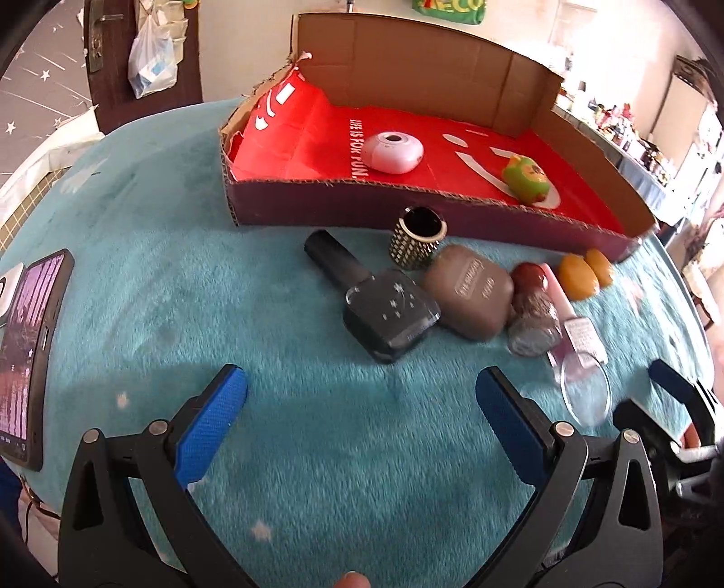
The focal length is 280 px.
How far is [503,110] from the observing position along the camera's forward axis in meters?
0.308

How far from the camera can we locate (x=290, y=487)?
0.280 feet

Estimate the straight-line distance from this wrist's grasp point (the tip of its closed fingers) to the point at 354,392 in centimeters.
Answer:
2.0

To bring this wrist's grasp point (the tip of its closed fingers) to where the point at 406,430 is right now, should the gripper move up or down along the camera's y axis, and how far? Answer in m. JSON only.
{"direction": "down", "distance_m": 0.024}

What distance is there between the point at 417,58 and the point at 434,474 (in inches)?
16.15

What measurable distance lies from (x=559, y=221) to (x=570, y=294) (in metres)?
0.053

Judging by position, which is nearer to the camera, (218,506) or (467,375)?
(218,506)

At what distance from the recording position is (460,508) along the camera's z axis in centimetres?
8.4

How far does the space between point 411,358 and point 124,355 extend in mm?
148

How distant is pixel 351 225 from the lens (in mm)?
170

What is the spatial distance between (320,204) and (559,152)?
1.144 ft

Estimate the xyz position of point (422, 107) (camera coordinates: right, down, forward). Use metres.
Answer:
(0.087, -0.250, 0.321)

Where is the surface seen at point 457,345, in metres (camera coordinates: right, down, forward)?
(0.049, 0.028, 0.132)

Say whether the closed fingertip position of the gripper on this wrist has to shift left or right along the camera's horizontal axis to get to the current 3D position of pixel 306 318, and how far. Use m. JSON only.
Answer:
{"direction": "left", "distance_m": 0.025}

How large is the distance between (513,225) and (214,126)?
34.0cm

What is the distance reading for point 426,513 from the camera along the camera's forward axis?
83 millimetres

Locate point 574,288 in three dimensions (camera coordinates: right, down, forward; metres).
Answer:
(0.150, 0.000, 0.152)

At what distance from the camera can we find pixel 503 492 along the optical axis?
8.8 centimetres

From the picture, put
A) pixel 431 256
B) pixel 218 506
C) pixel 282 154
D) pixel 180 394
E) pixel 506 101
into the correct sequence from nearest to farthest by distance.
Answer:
pixel 218 506 < pixel 180 394 < pixel 431 256 < pixel 282 154 < pixel 506 101

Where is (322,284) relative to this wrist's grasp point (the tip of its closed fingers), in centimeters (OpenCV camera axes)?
(-1.9, -3.7, 1.4)

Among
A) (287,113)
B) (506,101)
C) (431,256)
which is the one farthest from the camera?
(506,101)

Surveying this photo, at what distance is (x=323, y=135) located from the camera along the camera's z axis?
0.241 metres

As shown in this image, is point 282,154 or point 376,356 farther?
point 282,154

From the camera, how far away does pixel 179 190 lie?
18.5cm

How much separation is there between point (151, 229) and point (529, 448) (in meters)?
0.239

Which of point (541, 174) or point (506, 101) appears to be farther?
point (506, 101)

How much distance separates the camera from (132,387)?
96mm
